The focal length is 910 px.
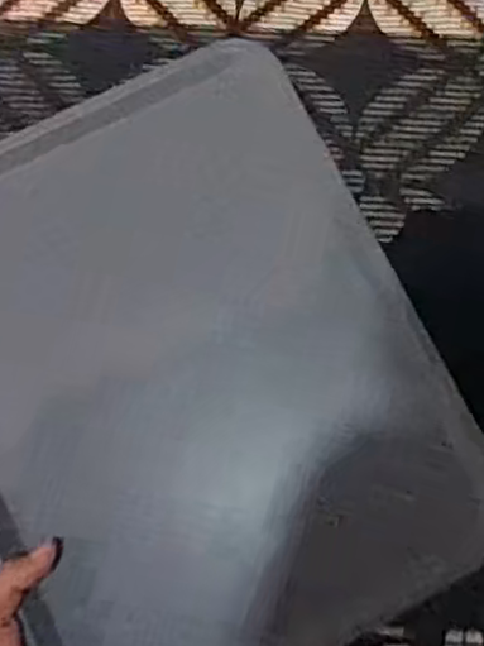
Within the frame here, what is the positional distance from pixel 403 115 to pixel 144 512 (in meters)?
0.350

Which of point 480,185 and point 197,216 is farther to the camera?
point 480,185

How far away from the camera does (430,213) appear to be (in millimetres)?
666

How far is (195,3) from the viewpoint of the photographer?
2.445 ft

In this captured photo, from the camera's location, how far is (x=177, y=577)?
0.567m

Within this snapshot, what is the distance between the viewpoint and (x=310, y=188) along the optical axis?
0.575 m

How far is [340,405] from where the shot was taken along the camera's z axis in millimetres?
571

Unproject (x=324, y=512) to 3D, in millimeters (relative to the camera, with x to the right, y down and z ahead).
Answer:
(51, 112, 567)

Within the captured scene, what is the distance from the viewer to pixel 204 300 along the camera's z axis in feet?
1.913

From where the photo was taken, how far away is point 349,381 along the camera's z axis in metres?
0.571

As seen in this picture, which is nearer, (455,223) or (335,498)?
(335,498)

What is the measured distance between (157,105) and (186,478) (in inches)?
9.27

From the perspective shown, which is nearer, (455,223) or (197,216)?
(197,216)

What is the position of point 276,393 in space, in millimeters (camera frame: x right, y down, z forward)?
(22, 42, 577)

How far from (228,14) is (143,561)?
1.411 feet

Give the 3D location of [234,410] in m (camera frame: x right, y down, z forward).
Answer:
(-0.003, 0.052, 0.578)

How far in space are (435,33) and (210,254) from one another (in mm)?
287

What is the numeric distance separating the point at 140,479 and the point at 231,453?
2.19 inches

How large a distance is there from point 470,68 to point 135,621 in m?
0.460

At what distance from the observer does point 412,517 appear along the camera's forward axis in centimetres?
55.6

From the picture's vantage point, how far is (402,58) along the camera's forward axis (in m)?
0.705
